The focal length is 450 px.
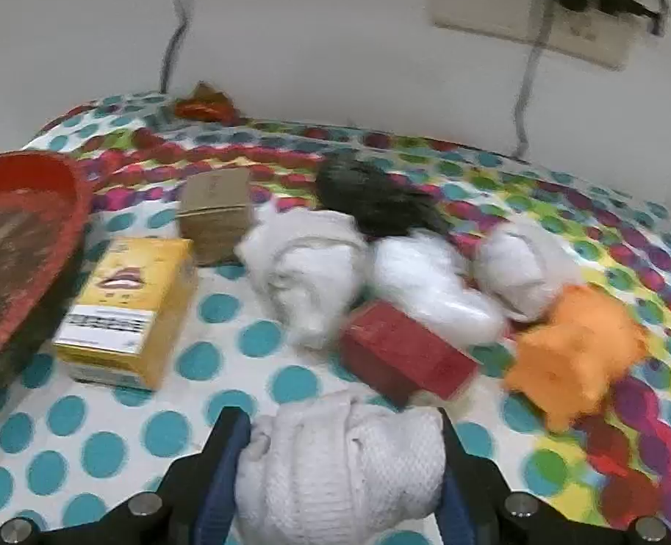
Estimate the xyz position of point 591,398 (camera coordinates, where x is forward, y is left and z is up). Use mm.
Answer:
(168, -111, -53)

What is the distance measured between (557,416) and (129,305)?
0.705 feet

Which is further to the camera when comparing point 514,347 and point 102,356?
point 514,347

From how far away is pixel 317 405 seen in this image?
114 millimetres

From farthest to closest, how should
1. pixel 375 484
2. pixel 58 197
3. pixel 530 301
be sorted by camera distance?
pixel 58 197 → pixel 530 301 → pixel 375 484

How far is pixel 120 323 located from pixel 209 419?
64 millimetres

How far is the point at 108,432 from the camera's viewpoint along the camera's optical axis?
18.8 cm

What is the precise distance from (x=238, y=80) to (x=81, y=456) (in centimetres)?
39.0

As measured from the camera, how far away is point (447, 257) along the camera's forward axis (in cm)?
22.2

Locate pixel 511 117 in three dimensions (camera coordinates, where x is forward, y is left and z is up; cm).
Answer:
(37.4, -16.0, 14.3)

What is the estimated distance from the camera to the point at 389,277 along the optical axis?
0.222 m

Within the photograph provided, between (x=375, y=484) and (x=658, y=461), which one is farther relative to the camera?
(x=658, y=461)

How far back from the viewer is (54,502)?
0.514 ft

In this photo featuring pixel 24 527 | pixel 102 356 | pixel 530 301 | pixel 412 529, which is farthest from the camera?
pixel 530 301

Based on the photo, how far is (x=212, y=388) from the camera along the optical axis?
0.211 m

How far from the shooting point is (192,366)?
221 millimetres

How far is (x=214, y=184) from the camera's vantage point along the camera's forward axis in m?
0.267

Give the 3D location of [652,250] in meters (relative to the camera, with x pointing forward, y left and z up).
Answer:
(0.304, -0.259, 0.022)

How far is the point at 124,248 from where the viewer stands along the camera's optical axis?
9.64 inches

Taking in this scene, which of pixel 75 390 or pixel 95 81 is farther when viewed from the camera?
pixel 95 81

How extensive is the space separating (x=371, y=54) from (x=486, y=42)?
105mm

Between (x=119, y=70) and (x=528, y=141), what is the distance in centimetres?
46.8

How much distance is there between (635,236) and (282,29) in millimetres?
369
